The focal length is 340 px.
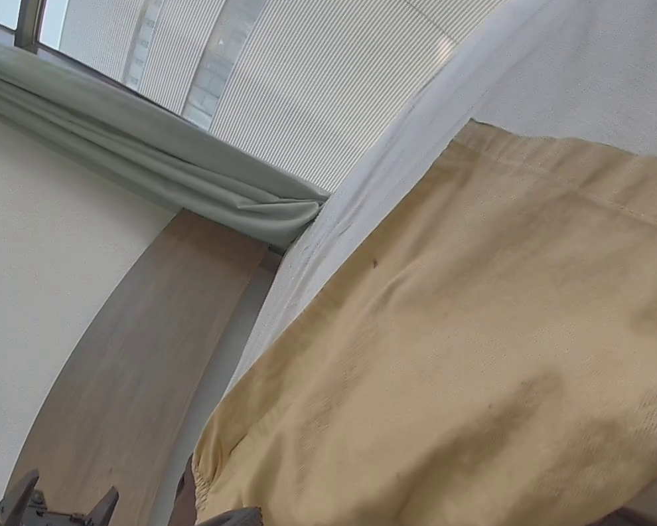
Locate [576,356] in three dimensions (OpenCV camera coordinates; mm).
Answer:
(59, 21, 67)

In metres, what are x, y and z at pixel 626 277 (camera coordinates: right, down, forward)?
(0.075, 0.000, 0.067)

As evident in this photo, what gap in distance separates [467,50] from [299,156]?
761mm

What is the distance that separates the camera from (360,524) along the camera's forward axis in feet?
0.327

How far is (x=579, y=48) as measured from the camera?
0.202 metres

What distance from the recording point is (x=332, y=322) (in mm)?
295

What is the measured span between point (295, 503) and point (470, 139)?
24.6 cm

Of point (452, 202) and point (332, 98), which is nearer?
point (452, 202)

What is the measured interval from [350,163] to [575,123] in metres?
1.154

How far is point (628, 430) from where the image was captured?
0.045m

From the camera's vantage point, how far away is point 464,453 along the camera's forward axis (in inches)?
3.11

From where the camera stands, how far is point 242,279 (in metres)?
1.341

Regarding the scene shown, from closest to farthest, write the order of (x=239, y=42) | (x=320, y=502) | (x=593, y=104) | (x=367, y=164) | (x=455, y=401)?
(x=455, y=401) → (x=320, y=502) → (x=593, y=104) → (x=367, y=164) → (x=239, y=42)

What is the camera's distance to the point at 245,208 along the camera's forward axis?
1291 millimetres

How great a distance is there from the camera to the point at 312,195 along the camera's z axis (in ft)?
4.272

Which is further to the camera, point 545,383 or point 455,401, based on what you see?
point 455,401

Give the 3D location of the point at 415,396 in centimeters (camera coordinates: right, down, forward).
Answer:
(3.1, 4.9, 11.7)

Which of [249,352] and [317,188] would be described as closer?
[249,352]

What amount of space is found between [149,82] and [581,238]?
5.170 ft

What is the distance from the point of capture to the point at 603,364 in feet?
0.192

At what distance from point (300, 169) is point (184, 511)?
1152mm

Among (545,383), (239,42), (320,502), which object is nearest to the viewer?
(545,383)

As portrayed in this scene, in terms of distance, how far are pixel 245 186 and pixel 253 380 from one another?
3.490ft
